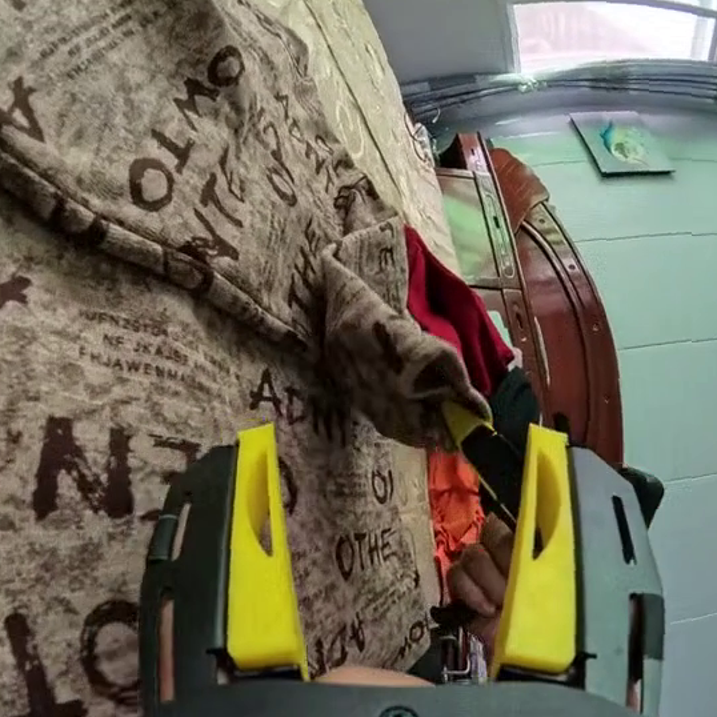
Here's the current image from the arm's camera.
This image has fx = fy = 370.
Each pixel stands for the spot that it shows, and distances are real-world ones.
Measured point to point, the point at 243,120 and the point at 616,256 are 1.958m apart.
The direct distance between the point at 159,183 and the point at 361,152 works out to 0.540m.
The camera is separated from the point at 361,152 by 0.619m.
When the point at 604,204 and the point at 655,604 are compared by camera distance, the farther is the point at 604,204.
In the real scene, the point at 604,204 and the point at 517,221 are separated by 0.577m, point to point.
